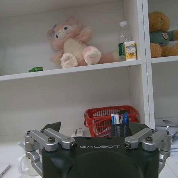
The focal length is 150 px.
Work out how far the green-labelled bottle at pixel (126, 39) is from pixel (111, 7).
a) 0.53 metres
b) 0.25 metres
b
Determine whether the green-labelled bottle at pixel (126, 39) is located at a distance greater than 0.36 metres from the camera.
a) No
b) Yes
b
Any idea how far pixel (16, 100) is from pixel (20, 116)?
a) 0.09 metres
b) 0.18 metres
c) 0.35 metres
a
